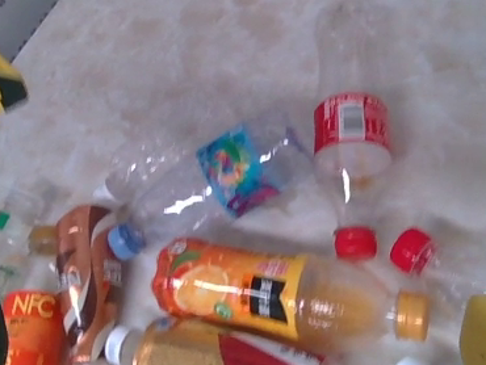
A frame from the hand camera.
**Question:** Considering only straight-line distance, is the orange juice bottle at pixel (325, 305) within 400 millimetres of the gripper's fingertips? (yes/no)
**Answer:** Yes.

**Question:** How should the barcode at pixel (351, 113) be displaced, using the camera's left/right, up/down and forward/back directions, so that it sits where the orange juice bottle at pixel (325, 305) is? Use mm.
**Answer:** Left by 32 millimetres, down by 131 millimetres, back by 60 millimetres.

